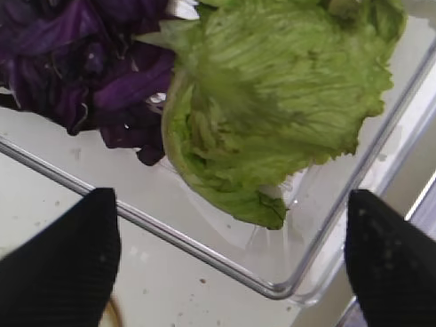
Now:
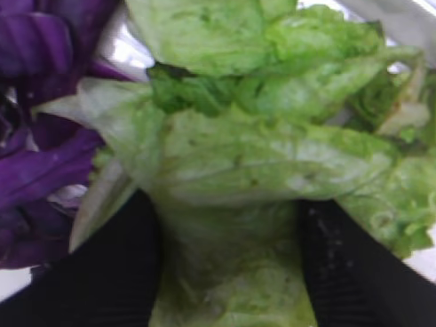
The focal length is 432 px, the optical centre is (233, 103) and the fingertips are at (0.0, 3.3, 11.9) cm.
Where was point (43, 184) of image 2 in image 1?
[142, 92]
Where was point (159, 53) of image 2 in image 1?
[203, 0]
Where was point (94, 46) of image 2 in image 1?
[166, 4]
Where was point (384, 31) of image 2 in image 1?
out of view
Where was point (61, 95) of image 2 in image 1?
[149, 31]
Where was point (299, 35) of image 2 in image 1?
out of view
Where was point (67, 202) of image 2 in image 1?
[156, 104]
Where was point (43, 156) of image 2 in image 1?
[141, 75]
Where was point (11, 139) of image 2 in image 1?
[123, 63]
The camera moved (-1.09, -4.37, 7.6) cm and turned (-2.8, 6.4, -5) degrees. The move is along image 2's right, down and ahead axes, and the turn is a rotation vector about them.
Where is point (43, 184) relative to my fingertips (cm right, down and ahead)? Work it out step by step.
Same point in image 1: (142, 92)
Lens distortion: small
Without the rotation = (142, 92) rotated by (2.8, -6.4, 5) degrees = (92, 60)
Parallax in y = 60 − 184 = -124 px
Pixels from centre = 60 − 103 = -43 px
Depth = (focal length × move down − pixels from centre × move ahead) / parallax = (432 × (-4.37) − (-43) × 7.6) / (-124) = (-1887.84 − (-326.8)) / (-124) = -1561.04 / (-124) = 12.6 cm
Right of the camera = (x − centre x) × depth / focal length = (43 − 233) × 12.6 / 432 = -5.5 cm
Down from the camera = (y − centre y) × depth / focal length = (184 − 103) × 12.6 / 432 = 2.4 cm
Offset = (right, down, depth) − fingertips = (-5.5, 2.4, 12.6) − (0.0, 3.3, 11.9) = (-5.5, -0.9, 0.7) cm
Would closing now pinch that exact spot? no
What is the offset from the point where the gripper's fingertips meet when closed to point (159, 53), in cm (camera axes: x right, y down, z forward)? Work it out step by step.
Same point in image 1: (203, 0)
Lens distortion: small
Without the rotation = (203, 0) rotated by (2.8, -6.4, 5) degrees = (164, -29)
Parallax in y = -29 − 53 = -82 px
Pixels from centre = -29 − 103 = -132 px
Depth = (focal length × move down − pixels from centre × move ahead) / parallax = (432 × (-4.37) − (-132) × 7.6) / (-82) = (-1887.84 − (-1003.2)) / (-82) = -884.64 / (-82) = 10.8 cm
Right of the camera = (x − centre x) × depth / focal length = (159 − 233) × 10.8 / 432 = -1.9 cm
Down from the camera = (y − centre y) × depth / focal length = (53 − 103) × 10.8 / 432 = -1.2 cm
Offset = (right, down, depth) − fingertips = (-1.9, -1.2, 10.8) − (0.0, 3.3, 11.9) = (-1.9, -4.5, -1.1) cm
Would closing now pinch that exact spot? no
